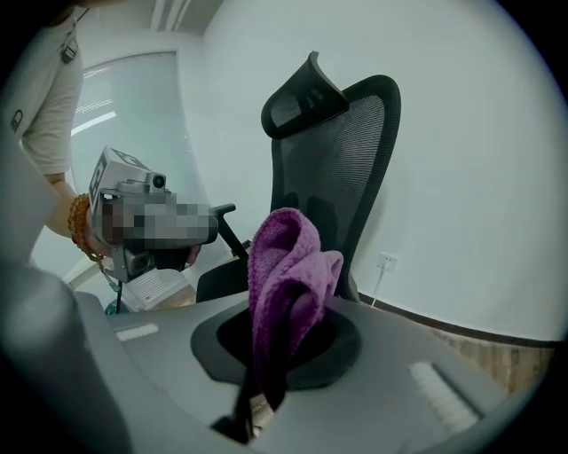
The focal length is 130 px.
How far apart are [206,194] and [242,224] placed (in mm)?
518

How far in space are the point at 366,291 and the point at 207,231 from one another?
890 millimetres

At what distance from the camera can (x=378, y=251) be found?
55.0 centimetres

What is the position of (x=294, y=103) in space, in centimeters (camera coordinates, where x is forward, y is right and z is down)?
(35.1, 3.5, -39.8)

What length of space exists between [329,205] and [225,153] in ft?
4.06

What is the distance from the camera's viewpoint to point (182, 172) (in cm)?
101.0

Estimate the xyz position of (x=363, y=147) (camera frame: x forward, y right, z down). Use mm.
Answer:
(233, 166, -160)

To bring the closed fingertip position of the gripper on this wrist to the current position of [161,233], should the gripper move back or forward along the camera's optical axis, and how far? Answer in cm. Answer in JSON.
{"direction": "back", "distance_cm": 2.3}

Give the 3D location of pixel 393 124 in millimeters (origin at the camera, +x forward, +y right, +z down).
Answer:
(156, 186, -169)

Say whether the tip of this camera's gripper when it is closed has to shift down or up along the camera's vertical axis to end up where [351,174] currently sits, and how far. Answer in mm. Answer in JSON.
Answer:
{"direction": "up", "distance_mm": 165}

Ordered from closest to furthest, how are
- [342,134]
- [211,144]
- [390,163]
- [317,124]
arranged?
[342,134] → [317,124] → [390,163] → [211,144]

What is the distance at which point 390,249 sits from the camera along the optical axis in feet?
1.68

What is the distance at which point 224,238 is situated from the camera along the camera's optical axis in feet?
2.00

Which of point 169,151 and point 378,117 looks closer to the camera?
point 378,117

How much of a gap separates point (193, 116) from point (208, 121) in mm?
151

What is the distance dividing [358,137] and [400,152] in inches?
11.61

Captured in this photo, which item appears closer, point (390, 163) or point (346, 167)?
point (346, 167)

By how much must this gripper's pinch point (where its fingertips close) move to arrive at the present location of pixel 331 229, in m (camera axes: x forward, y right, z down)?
(0.233, 0.132, -0.040)

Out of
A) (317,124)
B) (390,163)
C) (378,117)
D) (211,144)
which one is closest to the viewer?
(378,117)

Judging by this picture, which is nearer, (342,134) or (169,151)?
(342,134)

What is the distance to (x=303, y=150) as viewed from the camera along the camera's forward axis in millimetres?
398

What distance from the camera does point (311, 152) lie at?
0.37 m

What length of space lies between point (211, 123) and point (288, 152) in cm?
120.6

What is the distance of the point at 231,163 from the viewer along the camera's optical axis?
1.17 m

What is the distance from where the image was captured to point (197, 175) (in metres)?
1.11

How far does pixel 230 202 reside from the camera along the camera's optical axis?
54.30 inches

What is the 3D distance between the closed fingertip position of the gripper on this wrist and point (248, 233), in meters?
1.50
